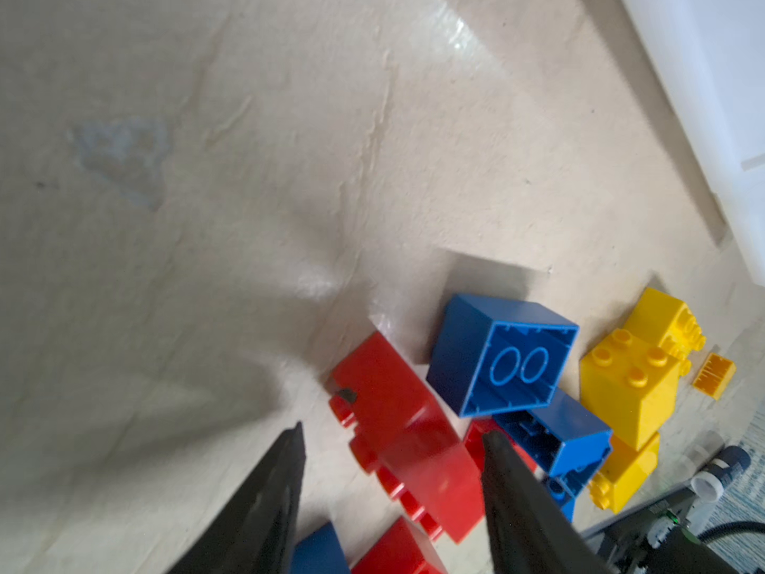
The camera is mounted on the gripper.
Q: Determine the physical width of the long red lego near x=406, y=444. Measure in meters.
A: roughly 0.024 meters
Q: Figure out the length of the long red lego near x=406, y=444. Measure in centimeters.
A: roughly 6.7 centimeters
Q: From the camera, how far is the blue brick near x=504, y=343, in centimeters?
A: roughly 11.7 centimeters
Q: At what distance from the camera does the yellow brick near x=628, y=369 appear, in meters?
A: roughly 0.172 meters
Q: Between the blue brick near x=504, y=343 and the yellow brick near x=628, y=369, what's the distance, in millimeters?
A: roughly 98 millimeters
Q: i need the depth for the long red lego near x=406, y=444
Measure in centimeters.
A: roughly 9.5 centimeters
